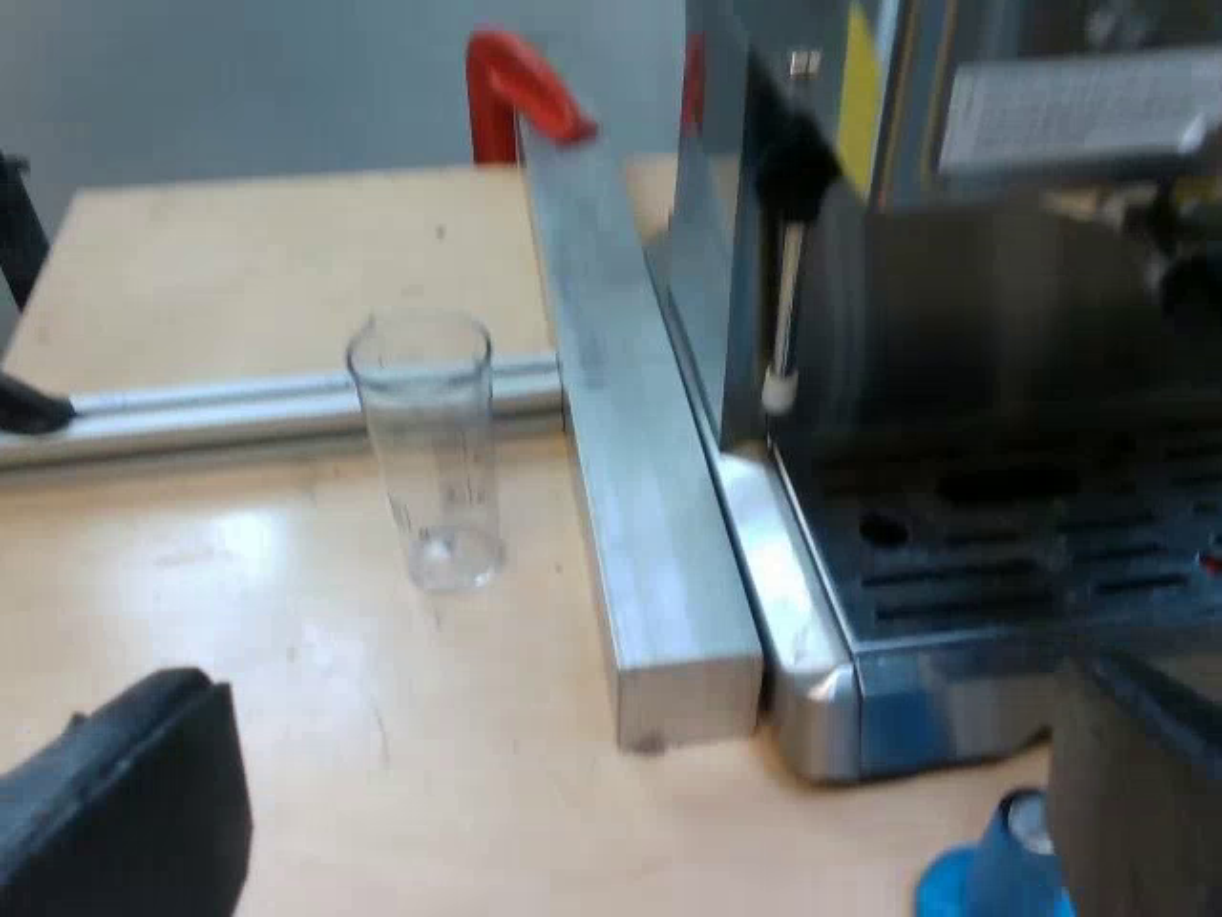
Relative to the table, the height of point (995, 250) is 0.133 meters.
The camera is 0.360 meters above the table.
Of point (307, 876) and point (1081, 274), point (307, 876) is lower.
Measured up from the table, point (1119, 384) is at 0.063 meters.
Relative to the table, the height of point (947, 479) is 0.054 meters.
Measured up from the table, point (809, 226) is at 0.154 meters.
